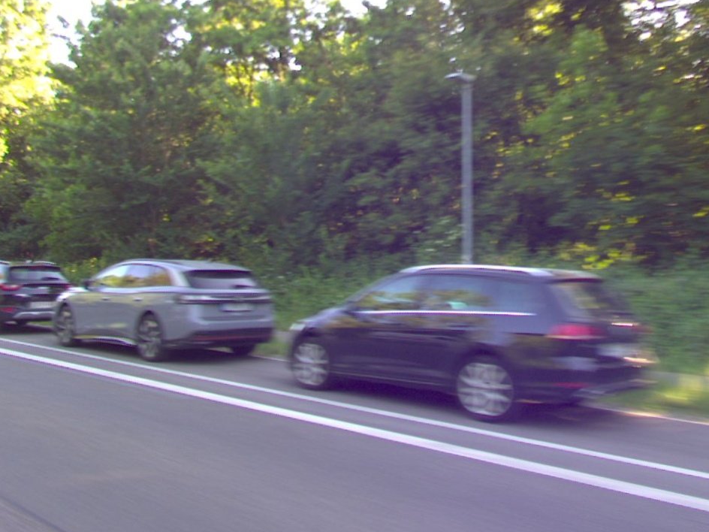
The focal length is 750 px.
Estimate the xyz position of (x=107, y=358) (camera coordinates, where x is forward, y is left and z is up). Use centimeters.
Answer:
(1250, 390, -142)

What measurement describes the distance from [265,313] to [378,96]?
42.8ft

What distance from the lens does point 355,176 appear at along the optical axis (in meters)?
22.9

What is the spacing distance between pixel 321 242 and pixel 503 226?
217 inches

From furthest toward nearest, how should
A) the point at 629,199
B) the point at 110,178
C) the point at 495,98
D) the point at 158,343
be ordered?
the point at 110,178 → the point at 495,98 → the point at 629,199 → the point at 158,343

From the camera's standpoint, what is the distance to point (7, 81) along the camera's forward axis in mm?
43563

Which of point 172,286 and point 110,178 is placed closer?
point 172,286

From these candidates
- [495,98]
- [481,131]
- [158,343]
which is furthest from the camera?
[495,98]

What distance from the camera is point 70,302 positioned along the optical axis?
1372 cm

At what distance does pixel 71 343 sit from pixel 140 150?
13009 mm

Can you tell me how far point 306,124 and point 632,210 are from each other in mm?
9317

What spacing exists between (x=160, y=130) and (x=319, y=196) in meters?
5.82

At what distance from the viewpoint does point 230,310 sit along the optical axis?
11.5 metres

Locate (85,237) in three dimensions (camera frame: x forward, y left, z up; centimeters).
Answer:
(3462, 1176, 126)

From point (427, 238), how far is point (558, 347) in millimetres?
12438

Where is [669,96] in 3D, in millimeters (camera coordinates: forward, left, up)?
(17999, -7927, 4128)

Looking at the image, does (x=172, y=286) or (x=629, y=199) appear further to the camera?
(x=629, y=199)

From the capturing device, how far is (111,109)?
2617 centimetres

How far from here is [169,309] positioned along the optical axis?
11.3 metres

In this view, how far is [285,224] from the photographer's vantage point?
2145 centimetres

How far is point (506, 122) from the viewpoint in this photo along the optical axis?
22.5 m

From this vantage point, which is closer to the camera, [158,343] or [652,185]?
[158,343]

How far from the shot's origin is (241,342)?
38.2 feet
